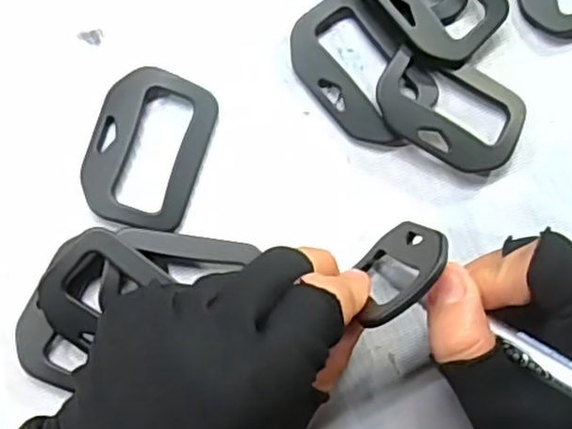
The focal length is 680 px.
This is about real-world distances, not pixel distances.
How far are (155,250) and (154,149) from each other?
4.0 cm

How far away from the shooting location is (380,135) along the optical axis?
277mm

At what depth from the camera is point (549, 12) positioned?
0.284 m

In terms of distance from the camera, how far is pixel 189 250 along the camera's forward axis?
0.267 m

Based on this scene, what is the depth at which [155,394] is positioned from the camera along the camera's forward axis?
18.7 centimetres

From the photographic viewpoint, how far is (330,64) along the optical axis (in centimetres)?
27.7

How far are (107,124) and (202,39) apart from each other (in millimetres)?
51

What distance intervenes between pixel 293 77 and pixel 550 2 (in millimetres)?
112

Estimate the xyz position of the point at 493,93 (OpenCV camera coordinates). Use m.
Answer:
(0.086, -0.049, 0.277)

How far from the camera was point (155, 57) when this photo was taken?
279mm

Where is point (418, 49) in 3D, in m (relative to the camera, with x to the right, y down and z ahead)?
(0.053, -0.065, 0.273)

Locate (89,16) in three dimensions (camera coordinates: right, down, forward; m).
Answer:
(-0.076, -0.076, 0.281)

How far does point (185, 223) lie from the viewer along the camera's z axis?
0.270 meters

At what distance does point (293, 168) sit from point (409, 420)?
0.114 meters

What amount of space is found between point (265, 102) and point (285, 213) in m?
0.045

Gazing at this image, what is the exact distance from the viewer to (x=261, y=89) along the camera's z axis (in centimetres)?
28.1

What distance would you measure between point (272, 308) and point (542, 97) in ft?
0.529

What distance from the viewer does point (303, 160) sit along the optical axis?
0.279m
